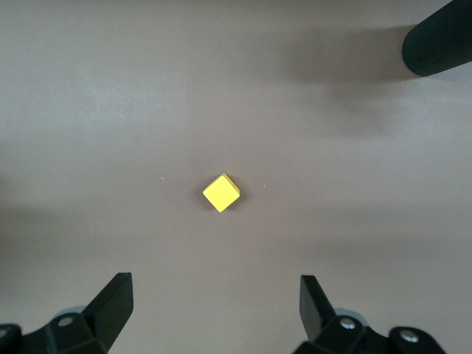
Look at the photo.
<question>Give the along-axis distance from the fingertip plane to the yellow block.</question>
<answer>35.0 cm</answer>
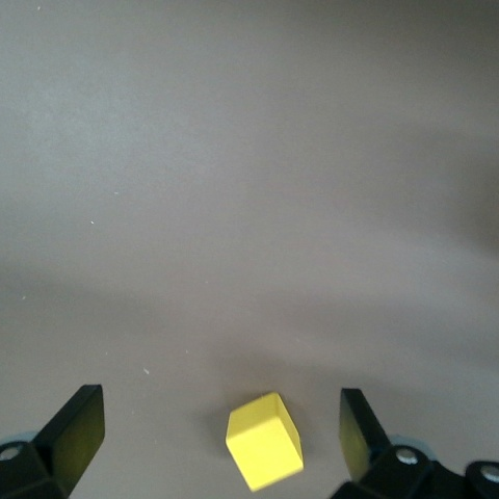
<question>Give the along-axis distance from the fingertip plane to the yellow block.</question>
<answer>14.8 cm</answer>
